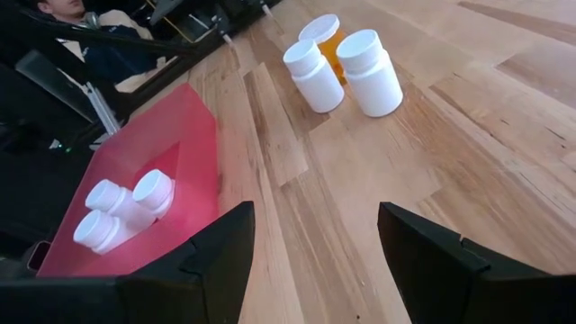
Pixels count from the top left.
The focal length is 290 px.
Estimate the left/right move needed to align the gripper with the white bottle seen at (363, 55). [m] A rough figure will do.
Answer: 0.04 to the right
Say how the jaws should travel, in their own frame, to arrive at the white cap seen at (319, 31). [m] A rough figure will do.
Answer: 0.01 to the right, 0.08 up and 0.23 forward
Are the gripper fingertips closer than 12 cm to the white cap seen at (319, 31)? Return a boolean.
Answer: False
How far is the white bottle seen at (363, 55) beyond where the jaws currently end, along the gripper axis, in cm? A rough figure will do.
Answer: 15
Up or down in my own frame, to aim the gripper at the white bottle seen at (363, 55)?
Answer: up
